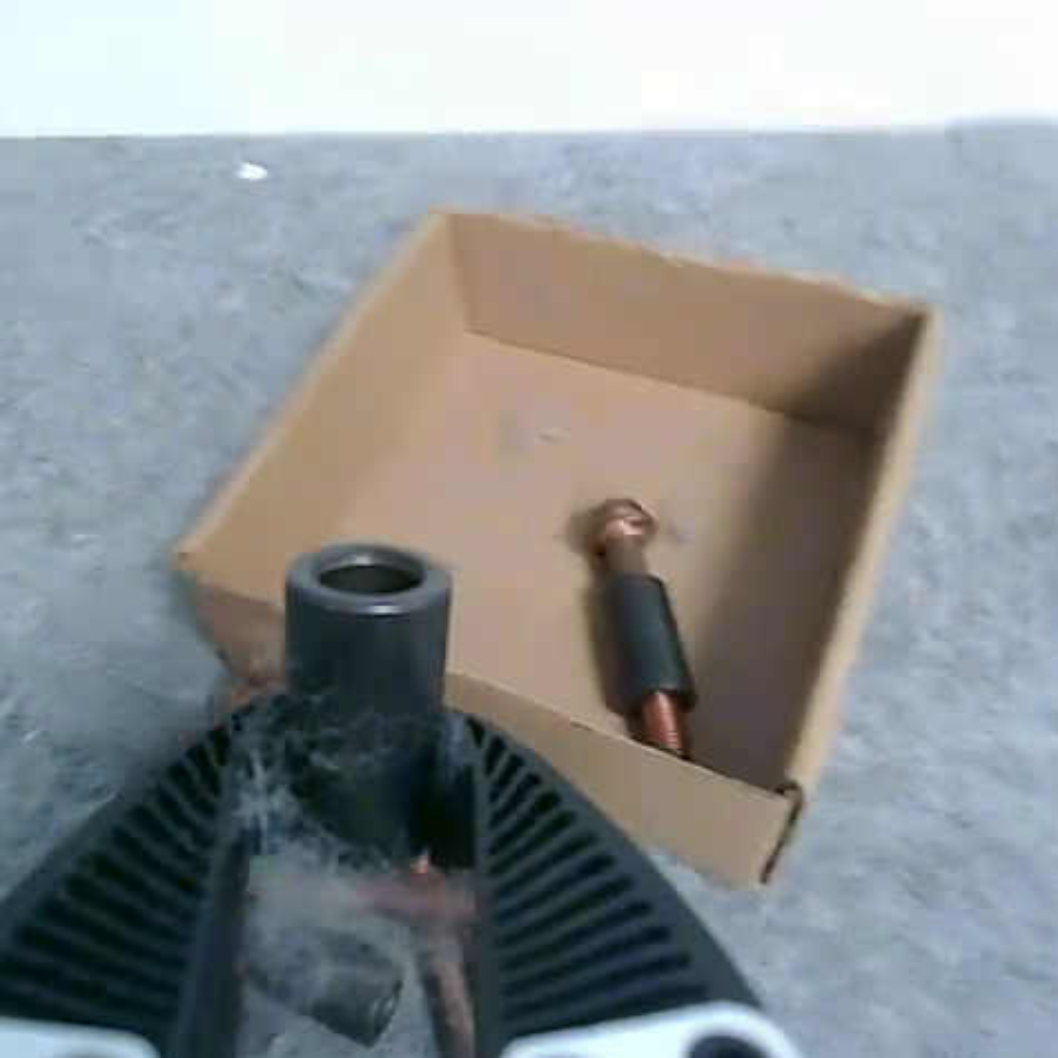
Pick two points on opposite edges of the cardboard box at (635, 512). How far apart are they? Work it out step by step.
Real size ≈ 15.3 cm
Edge pixels: (310, 372), (867, 612)
Size in the image = sqrt((867 - 310)^2 + (612 - 372)^2) = 607 px
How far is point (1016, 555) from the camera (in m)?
0.28
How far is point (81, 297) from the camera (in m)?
0.40
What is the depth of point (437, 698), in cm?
11.2
